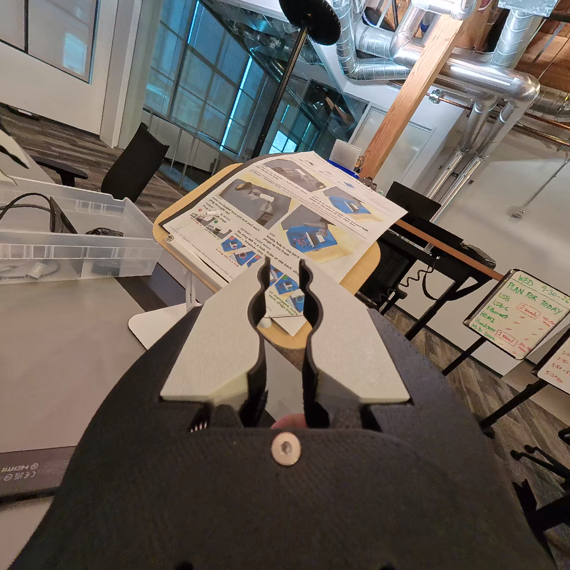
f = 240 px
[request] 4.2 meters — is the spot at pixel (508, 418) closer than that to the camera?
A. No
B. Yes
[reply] B.
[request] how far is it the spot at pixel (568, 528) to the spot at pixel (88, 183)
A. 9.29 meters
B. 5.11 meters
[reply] B.
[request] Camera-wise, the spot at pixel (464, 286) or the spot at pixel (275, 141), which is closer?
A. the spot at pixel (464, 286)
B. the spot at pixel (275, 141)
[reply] A.
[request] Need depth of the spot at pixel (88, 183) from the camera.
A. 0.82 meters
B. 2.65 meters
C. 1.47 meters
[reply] B.
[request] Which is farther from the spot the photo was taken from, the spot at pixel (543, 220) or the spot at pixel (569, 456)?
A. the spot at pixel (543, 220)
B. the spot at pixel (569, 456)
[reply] A.
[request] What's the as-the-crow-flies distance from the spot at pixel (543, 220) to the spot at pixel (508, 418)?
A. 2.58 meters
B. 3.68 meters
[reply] A.
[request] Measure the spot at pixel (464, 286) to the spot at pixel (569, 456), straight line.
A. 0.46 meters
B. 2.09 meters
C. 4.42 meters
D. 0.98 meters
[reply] B.
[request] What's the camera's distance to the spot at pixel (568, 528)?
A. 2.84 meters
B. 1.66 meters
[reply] B.
